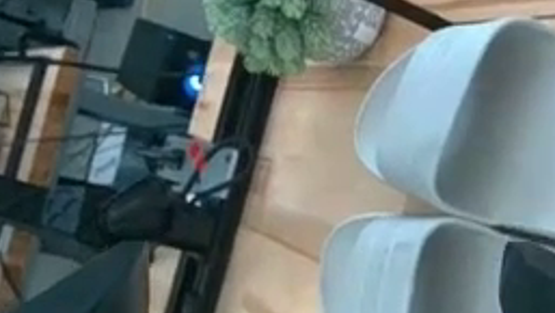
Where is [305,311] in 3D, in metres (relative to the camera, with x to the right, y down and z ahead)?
(0.023, 0.126, 0.572)

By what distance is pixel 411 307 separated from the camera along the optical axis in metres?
0.316

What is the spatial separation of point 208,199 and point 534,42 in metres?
0.437

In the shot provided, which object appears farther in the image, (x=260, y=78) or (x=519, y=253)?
(x=260, y=78)

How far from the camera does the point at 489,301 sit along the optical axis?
322 millimetres

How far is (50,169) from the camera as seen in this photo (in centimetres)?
160.6

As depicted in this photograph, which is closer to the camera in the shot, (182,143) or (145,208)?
(145,208)

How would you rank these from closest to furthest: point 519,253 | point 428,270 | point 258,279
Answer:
point 519,253
point 428,270
point 258,279

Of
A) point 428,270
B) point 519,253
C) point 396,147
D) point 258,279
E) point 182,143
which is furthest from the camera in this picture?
point 182,143

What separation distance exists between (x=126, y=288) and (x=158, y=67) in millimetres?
2073

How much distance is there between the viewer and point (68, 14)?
4.309 metres

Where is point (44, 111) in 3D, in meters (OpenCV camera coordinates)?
(-0.542, -0.106, 1.627)

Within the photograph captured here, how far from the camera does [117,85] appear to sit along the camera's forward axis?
2356 millimetres

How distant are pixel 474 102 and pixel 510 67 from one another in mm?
24

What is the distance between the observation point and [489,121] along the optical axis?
329mm

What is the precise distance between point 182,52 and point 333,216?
160.4cm

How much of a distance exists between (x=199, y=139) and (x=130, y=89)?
1.533 meters

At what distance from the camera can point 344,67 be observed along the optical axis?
61.0 cm

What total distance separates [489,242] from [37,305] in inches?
10.93

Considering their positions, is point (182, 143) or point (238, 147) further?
point (182, 143)

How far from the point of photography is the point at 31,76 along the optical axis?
179.4 cm

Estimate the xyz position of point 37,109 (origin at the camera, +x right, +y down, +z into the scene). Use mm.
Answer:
(-571, -114, 1668)

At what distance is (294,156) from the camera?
0.643 metres
